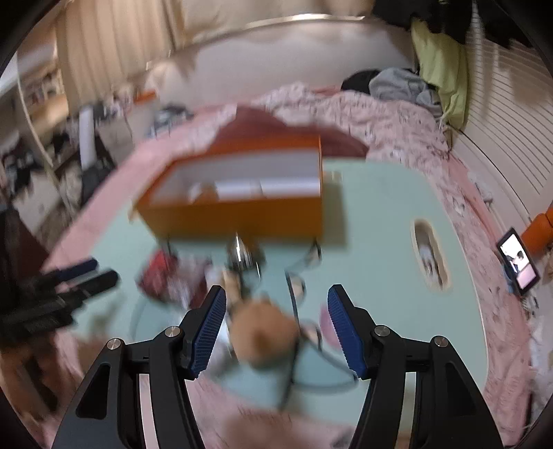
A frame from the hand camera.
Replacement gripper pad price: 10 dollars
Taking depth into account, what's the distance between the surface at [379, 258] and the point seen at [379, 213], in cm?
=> ~7.2 centimeters.
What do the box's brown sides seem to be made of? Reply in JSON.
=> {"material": "wood"}
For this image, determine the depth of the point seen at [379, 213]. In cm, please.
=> ~26.0 centimeters.
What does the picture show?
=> A pale green surface with a wooden-sided box and a jumble of small objects on it, seen past black gripper fingers, with patterned fabric and clothes around it.
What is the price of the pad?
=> 10 dollars
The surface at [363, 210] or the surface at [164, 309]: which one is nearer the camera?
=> The surface at [164, 309].
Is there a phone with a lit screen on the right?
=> Yes, there is.
